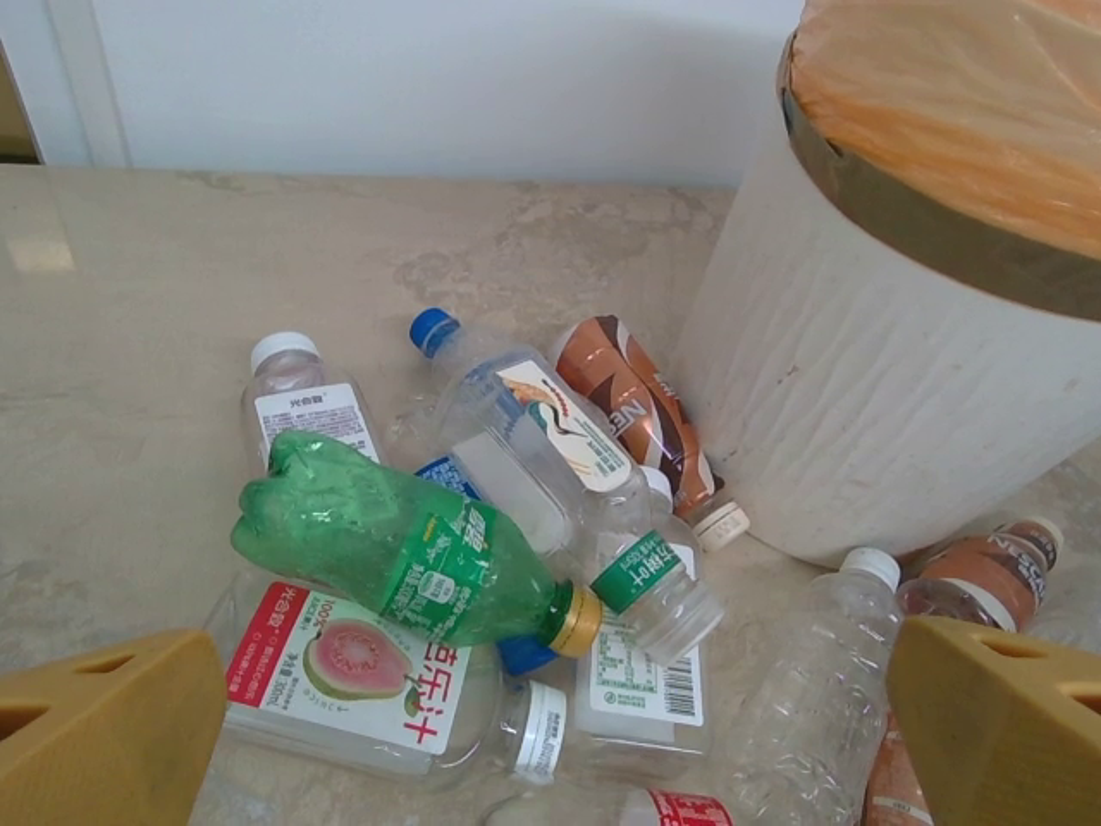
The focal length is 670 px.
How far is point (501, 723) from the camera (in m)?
0.281
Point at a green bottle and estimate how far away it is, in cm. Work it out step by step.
Position in the image: (422, 554)
Endpoints: (249, 483), (598, 630)
Size in the image = √((598 - 249)² + (630 - 483)²) = 379 px
Real size ≈ 15.9 cm
Depth = focal length × real size / size in the image = 670 × 15.9 / 379 = 28.1 cm
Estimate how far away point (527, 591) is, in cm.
28.7
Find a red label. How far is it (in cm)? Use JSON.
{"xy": [253, 663], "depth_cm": 26.8}
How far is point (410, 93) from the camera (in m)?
0.586
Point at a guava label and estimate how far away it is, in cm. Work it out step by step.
Position in the image: (319, 658)
Endpoints: (243, 637), (457, 703)
Size in the image = √((457 - 243)² + (703 - 637)²) = 224 px
Real size ≈ 9.2 cm
Depth = focal length × real size / size in the image = 670 × 9.2 / 224 = 27.5 cm
